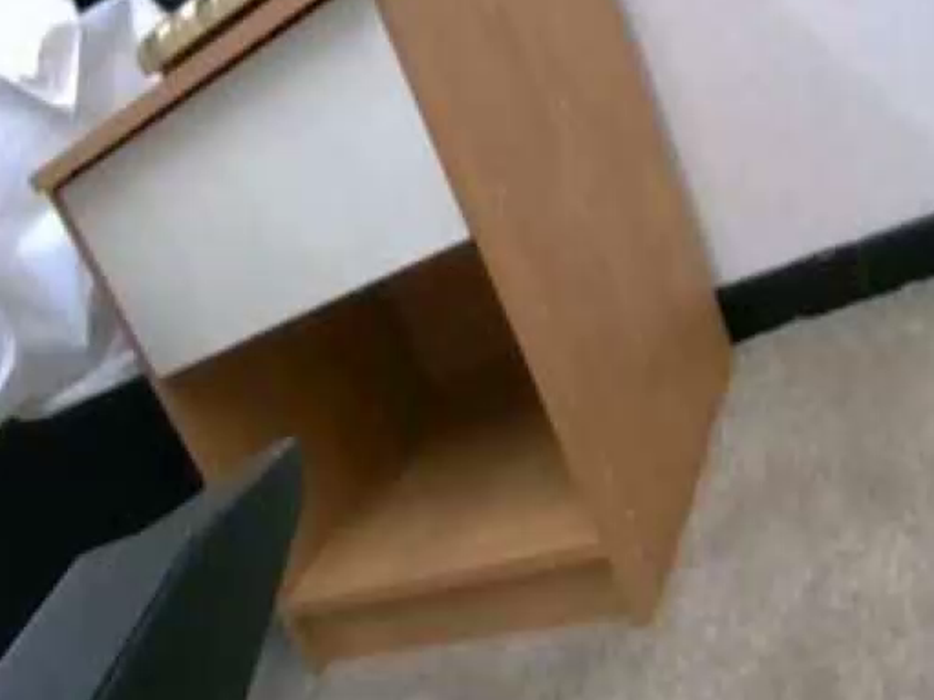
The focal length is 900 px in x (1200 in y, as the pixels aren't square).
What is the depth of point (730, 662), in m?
0.63
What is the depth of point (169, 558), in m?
0.09
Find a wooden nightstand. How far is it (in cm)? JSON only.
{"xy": [540, 165], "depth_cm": 68.2}
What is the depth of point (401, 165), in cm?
60.7
